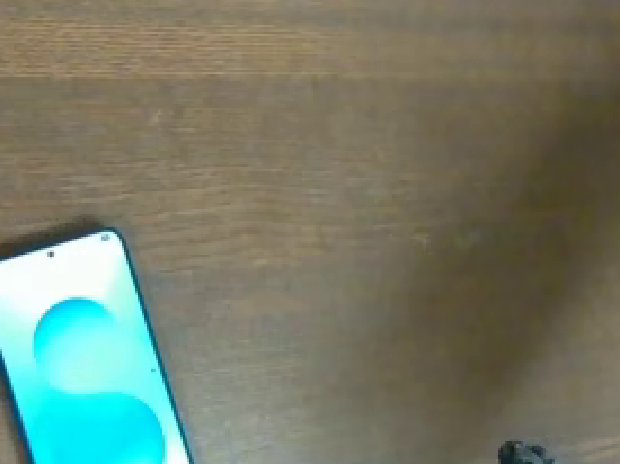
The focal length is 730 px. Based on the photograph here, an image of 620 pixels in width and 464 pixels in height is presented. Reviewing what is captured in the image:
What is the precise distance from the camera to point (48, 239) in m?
0.34

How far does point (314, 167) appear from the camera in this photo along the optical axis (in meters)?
0.44

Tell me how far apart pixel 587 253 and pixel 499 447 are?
0.504 feet

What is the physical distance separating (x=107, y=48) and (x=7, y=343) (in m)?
0.16

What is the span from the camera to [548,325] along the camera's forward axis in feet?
1.70

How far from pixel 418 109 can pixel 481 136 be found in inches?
2.06

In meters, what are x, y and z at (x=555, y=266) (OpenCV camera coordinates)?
(0.159, 0.023, 0.531)

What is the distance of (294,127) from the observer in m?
0.43

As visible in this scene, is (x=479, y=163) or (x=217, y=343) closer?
(x=217, y=343)

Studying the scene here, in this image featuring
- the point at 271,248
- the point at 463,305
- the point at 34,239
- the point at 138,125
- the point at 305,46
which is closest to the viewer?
the point at 34,239

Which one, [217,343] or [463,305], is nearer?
[217,343]

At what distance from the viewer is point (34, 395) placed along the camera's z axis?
1.056ft

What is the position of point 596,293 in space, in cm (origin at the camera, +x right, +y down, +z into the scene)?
(19.0, 4.2, 54.9)

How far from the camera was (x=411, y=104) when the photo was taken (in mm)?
483

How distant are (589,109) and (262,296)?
0.999 feet

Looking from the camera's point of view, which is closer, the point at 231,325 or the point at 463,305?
the point at 231,325

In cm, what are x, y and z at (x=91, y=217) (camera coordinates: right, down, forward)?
(-11.0, -0.7, 35.7)

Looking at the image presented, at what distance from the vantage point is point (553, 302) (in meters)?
0.53

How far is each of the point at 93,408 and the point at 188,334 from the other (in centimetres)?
6.5

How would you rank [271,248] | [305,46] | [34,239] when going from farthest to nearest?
[305,46]
[271,248]
[34,239]

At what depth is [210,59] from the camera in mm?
408

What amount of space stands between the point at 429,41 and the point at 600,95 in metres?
0.16

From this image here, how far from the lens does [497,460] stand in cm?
47.9
